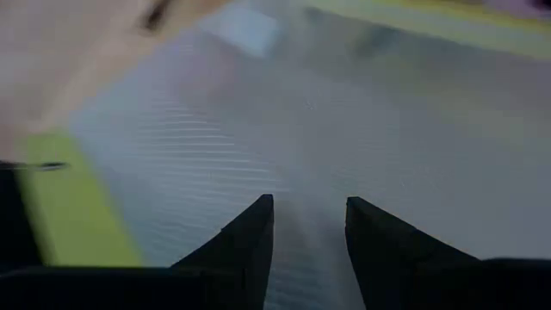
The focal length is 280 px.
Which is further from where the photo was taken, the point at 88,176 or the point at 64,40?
the point at 64,40

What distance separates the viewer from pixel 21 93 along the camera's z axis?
0.230 meters

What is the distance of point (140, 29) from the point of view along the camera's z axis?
0.263m

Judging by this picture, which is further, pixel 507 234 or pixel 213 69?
pixel 213 69

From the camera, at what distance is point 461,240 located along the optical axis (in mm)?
167

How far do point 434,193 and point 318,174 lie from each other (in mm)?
76

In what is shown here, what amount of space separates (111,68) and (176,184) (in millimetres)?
133

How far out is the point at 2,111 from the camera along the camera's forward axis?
0.725 feet

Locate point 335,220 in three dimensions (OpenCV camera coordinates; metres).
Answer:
(0.036, 0.039, 0.175)

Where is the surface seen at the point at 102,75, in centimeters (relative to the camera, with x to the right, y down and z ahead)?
(-15.1, -7.1, 23.8)

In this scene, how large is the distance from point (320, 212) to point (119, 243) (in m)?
0.128

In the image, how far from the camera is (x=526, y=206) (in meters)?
0.175

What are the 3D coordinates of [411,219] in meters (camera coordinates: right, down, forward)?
(0.084, 0.039, 0.175)

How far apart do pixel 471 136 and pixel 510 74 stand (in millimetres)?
74

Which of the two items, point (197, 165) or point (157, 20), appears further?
point (157, 20)

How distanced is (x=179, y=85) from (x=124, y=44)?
0.078 meters

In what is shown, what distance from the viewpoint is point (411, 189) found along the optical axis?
184 mm

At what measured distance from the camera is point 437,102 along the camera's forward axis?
0.215 metres

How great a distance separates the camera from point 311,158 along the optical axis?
197 millimetres

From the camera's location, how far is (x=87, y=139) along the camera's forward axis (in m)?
0.209

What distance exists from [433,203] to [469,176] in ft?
0.112
